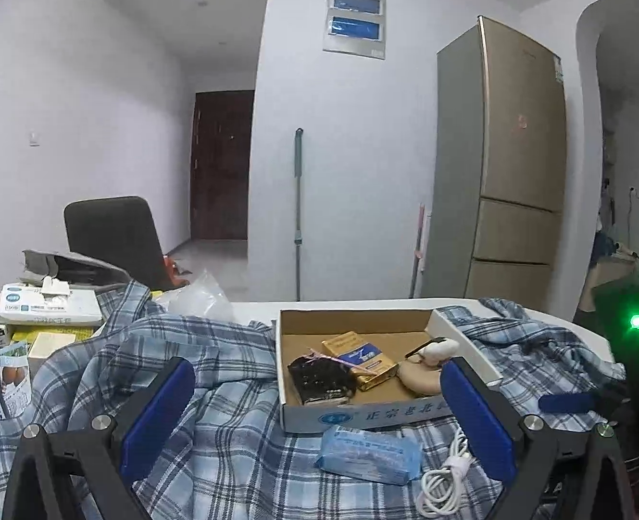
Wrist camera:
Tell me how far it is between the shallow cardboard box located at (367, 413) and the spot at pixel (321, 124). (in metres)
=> 1.385 metres.
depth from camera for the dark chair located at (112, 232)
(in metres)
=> 0.776 metres.
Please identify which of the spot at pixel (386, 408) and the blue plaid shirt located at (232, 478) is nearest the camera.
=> The blue plaid shirt located at (232, 478).
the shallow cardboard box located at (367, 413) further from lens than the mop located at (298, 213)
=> No.
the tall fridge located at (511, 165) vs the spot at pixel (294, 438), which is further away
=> The tall fridge located at (511, 165).
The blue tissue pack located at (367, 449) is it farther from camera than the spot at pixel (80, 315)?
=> No.
